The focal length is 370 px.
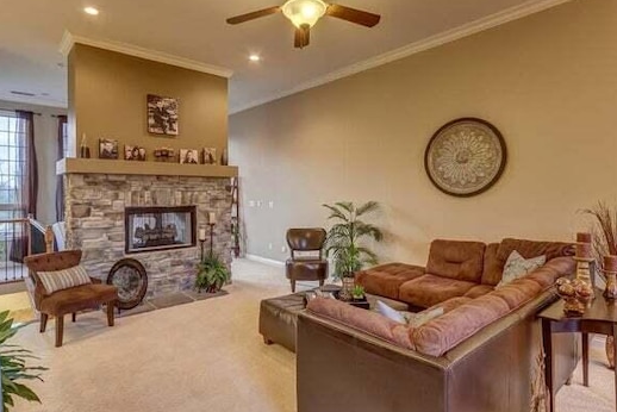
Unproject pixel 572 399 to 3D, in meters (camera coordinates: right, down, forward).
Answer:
(1.89, 1.39, 2.81)

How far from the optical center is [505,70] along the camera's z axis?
13.7 feet

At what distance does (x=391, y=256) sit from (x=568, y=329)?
3215 mm

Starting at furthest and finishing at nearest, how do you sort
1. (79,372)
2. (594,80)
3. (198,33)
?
(198,33) > (594,80) > (79,372)

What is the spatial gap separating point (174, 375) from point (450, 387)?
7.68ft

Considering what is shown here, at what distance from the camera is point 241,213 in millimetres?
8439

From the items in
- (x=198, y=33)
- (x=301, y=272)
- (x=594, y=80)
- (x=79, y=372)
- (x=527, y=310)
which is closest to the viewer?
(x=527, y=310)

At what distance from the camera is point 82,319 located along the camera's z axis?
4.32 metres

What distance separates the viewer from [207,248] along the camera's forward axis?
5.73 meters

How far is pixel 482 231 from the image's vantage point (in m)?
4.46

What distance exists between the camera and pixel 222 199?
5921 mm

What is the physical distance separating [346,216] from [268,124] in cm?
280

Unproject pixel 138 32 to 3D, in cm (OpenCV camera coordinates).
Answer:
(-208, -213, 434)

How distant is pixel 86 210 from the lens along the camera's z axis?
4546 mm

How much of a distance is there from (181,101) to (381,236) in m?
3.58

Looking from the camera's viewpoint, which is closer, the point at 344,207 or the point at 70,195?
the point at 70,195

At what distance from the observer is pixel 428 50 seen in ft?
15.9

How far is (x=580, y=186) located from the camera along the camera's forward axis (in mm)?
3745

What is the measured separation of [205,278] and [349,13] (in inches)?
161

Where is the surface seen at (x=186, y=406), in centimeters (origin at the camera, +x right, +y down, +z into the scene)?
(-87, 141, 262)

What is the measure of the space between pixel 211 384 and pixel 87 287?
2007 millimetres

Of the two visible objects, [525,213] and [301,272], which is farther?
[301,272]

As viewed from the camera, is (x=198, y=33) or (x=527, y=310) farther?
(x=198, y=33)
